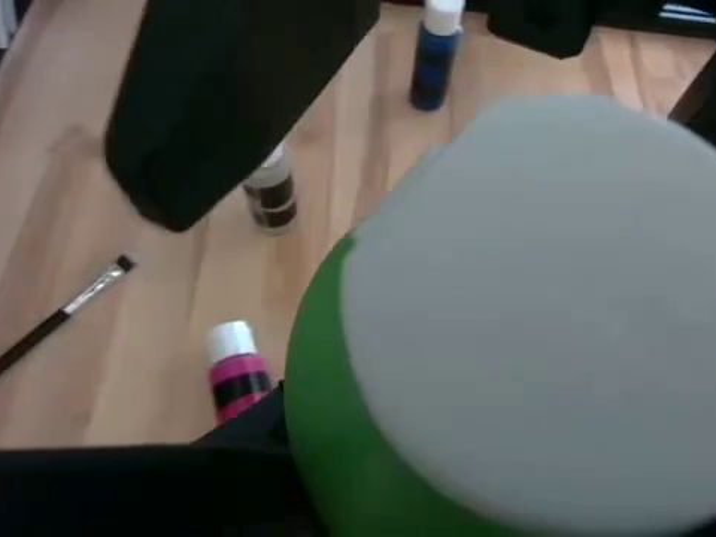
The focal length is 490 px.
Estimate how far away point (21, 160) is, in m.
0.362
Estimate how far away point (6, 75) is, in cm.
39.6
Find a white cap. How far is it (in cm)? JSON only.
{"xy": [230, 342], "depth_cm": 29.9}
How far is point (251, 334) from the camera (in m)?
0.327
